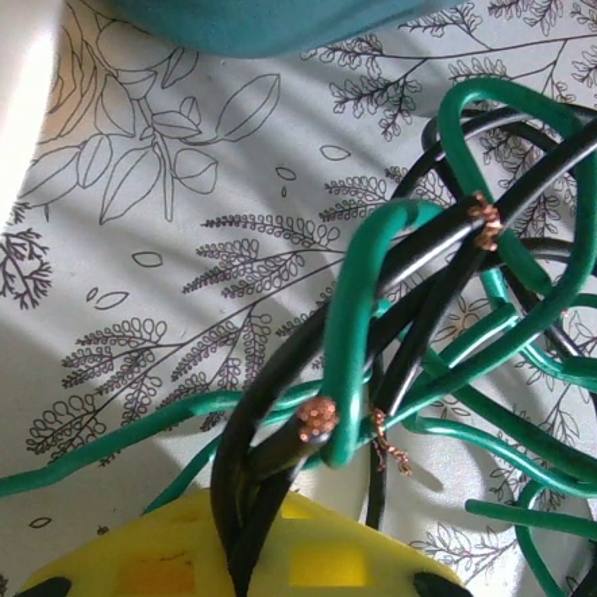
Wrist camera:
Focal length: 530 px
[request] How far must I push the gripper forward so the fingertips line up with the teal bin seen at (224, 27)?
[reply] 35 millimetres
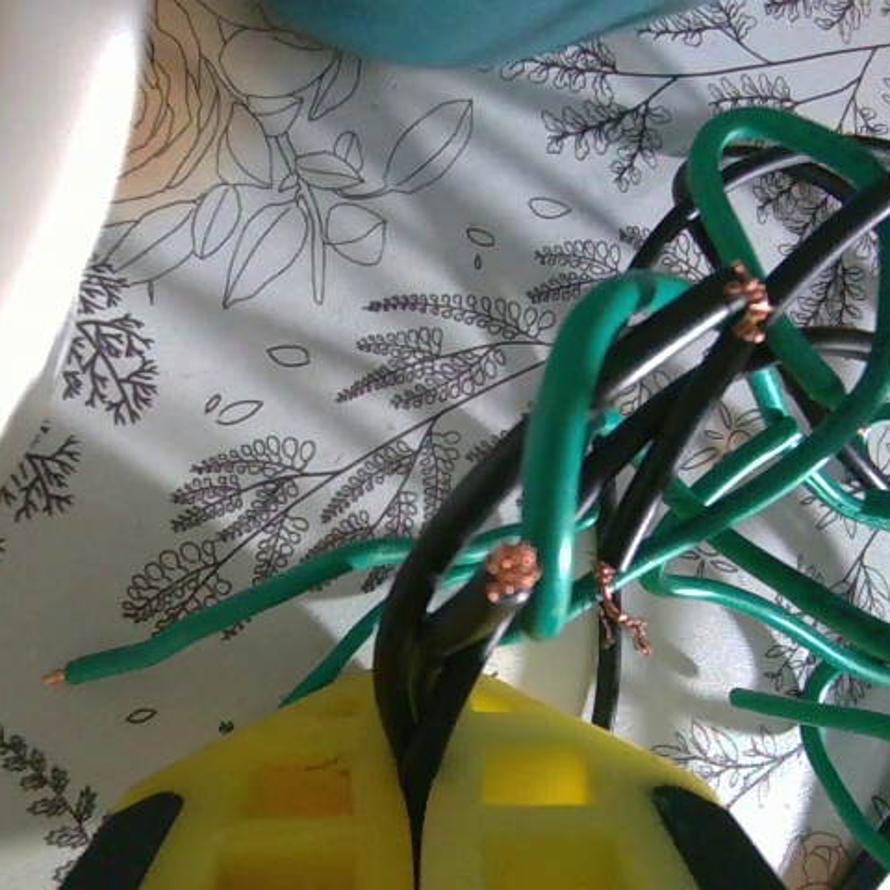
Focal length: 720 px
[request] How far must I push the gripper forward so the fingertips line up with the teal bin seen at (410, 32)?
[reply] 34 millimetres
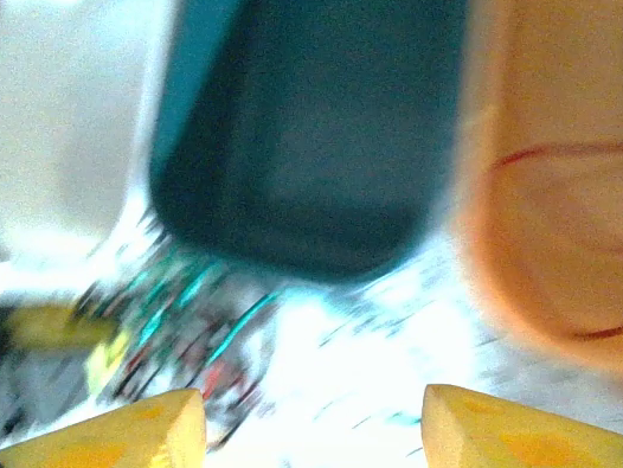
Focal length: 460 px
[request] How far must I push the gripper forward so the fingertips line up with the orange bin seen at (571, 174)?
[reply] 144 millimetres
